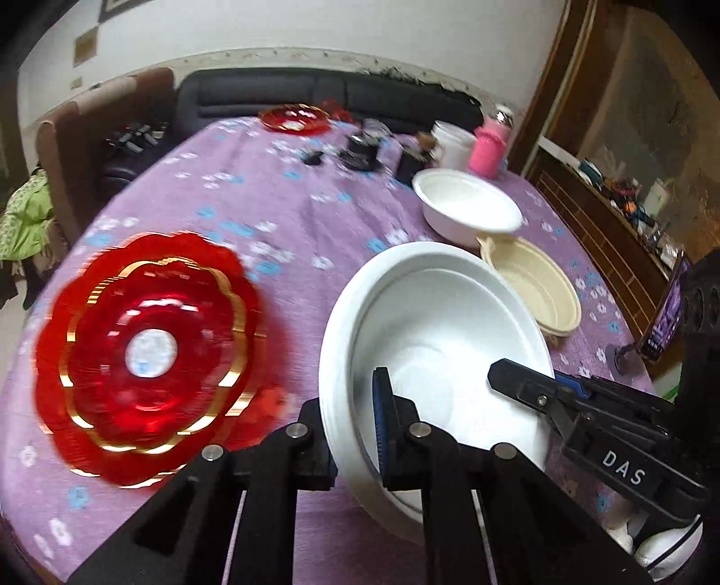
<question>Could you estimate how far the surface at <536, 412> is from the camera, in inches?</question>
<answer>~4.7 inches.</answer>
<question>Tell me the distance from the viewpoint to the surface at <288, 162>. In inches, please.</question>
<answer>~16.3 inches.</answer>
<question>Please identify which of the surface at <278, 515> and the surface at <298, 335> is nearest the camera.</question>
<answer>The surface at <278, 515>.</answer>
